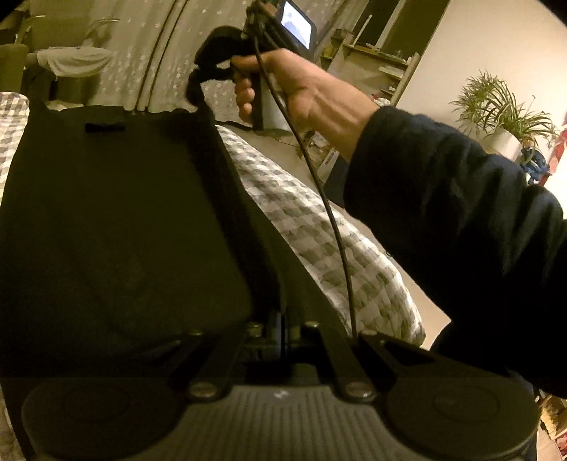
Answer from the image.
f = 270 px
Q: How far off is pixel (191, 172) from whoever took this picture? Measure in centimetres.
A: About 27.0cm.
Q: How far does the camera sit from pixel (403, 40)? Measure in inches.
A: About 61.4in.
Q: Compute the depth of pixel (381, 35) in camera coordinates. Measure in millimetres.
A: About 1700mm.
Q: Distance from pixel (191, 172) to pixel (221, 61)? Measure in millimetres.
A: About 167mm.
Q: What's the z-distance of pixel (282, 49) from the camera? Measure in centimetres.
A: About 22.8cm.
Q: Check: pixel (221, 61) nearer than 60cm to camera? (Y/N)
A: Y.
